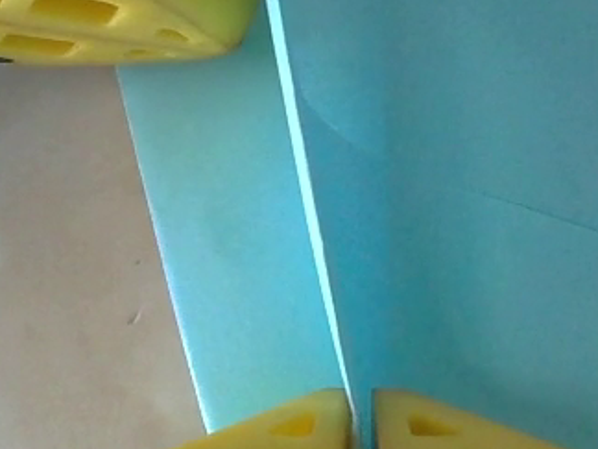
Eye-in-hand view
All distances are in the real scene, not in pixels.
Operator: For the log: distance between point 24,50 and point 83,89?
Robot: 2.5cm
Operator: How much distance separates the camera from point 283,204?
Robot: 11.4cm
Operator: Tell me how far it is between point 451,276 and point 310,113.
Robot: 3.5cm
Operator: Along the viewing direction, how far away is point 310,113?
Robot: 11.7cm
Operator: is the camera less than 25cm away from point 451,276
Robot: yes
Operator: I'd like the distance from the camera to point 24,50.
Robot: 11.0cm
